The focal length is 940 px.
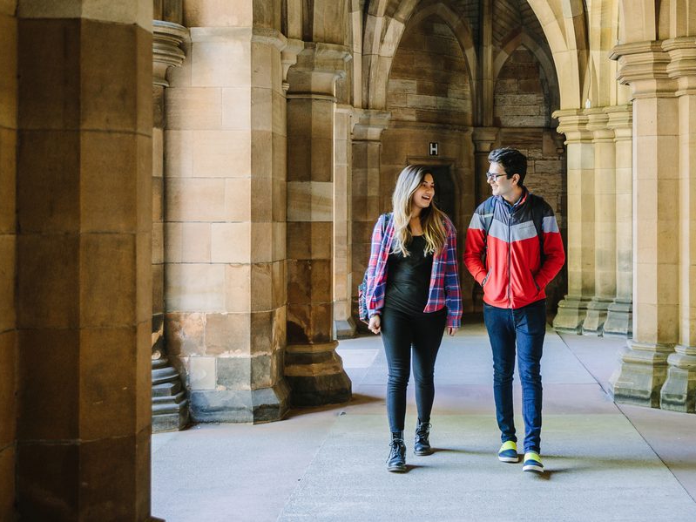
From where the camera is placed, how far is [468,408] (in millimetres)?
6671

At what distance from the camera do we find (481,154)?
52.9ft

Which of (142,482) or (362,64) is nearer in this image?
(142,482)

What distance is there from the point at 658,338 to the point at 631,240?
5.04m

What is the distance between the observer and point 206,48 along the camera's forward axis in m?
6.30

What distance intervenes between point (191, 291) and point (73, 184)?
135 inches

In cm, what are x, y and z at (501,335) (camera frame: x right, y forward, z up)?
(79, 479, -38)

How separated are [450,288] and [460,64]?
11771 mm

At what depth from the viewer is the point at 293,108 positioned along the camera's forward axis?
7.13m

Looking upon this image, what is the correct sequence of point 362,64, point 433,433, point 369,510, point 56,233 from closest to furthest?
point 56,233 < point 369,510 < point 433,433 < point 362,64

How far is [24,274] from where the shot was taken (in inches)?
117

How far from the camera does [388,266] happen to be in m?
4.76

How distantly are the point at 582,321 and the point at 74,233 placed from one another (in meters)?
10.1

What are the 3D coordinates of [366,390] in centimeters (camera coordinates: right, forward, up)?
(15, 755, -104)

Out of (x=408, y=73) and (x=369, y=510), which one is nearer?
(x=369, y=510)

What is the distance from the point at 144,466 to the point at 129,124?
1.12 metres

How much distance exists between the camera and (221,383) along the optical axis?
6338 mm

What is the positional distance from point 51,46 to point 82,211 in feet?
1.68

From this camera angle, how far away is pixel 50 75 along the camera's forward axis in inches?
117

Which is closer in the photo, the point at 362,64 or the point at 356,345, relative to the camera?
the point at 356,345

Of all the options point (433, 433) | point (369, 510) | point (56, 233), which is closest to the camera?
point (56, 233)

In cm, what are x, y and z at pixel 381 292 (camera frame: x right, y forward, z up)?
(17, 475, -16)

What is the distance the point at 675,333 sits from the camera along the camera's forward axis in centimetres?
675
